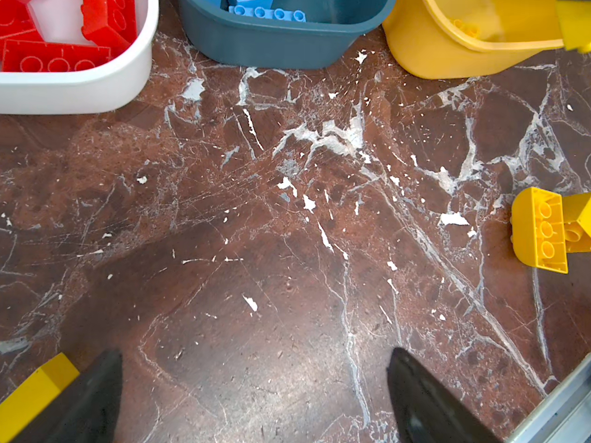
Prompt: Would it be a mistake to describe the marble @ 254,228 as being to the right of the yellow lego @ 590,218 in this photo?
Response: Yes

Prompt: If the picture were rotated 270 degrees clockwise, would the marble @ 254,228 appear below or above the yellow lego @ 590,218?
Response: Below

